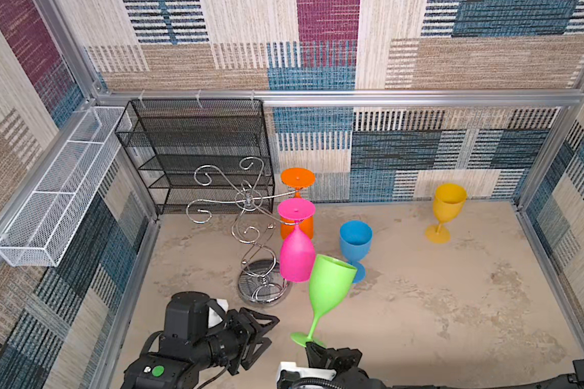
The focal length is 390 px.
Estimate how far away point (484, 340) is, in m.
0.95
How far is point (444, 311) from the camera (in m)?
1.00
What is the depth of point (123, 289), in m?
1.09
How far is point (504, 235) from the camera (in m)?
1.17
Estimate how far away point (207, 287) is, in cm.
104.8
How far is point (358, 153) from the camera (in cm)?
114.7
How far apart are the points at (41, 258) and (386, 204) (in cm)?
94.4
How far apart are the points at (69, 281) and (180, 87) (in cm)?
52.5
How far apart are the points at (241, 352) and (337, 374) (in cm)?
16.5
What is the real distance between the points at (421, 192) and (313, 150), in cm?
38.9
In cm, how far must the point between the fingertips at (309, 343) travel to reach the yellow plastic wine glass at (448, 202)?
55.2
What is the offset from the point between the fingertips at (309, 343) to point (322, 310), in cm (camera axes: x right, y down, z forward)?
2.5, -6.0, 1.2
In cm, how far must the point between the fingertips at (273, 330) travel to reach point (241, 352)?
10.4
